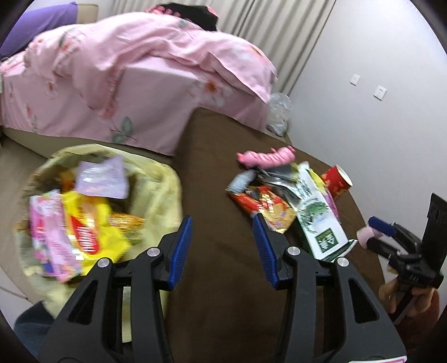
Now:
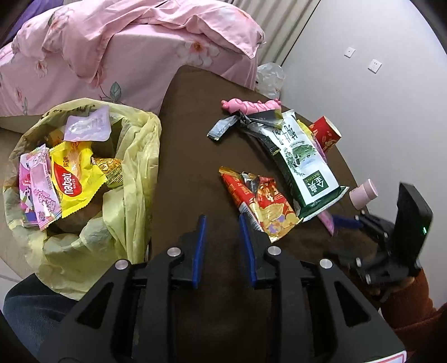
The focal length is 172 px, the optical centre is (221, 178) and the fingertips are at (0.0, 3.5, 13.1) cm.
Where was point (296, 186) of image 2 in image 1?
[308, 243]
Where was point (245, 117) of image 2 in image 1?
[262, 171]
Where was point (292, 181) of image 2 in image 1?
[304, 239]
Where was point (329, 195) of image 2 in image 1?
[338, 250]
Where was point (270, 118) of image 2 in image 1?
[286, 172]
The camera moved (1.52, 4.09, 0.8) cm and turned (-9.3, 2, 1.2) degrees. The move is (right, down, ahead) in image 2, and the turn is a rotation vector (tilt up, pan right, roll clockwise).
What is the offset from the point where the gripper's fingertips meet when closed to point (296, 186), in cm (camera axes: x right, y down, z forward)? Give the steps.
Same point in image 1: (308, 243)
Lens distortion: too large to triangulate
Depth ≈ 19.7 cm
Right of the camera ≈ 9.3 cm
Down from the camera ≈ 1.0 cm
From the fingertips = (right, down, depth) − fingertips = (9.3, 1.0, 19.7) − (0.0, 3.5, 13.1) = (9.3, -2.5, 6.6) cm
Between the fingers? no
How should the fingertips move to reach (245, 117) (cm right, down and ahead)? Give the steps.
Same point in image 1: (262, 171)
Lens distortion: too large to triangulate
Depth ≈ 23.6 cm
Right of the camera ≈ 3.5 cm
Down from the camera ≈ -8.7 cm
From the fingertips = (right, down, depth) − fingertips = (3.5, -8.7, 23.6) − (0.0, 3.5, 13.1) = (3.5, -12.2, 10.5) cm
Between the fingers? no
